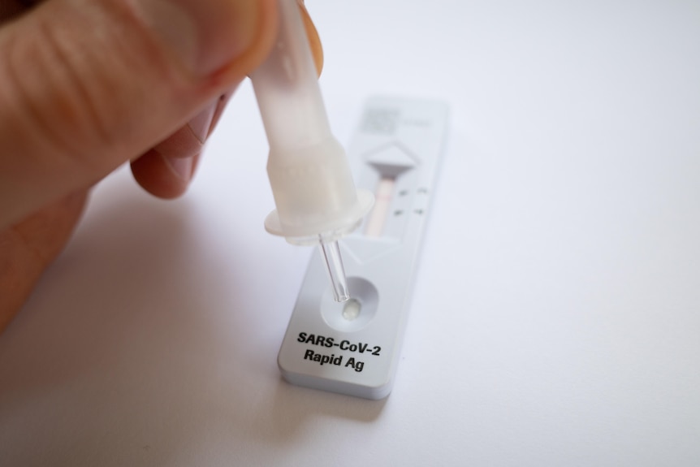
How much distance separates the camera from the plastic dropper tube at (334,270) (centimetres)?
Around 15 cm.

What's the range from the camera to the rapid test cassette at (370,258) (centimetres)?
Depth: 16 cm.

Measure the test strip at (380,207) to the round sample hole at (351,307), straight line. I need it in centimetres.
Close to 2 cm.

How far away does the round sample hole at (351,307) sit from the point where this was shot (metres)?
Maybe 0.15 m.

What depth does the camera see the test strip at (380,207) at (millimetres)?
I'd estimate 169 mm.

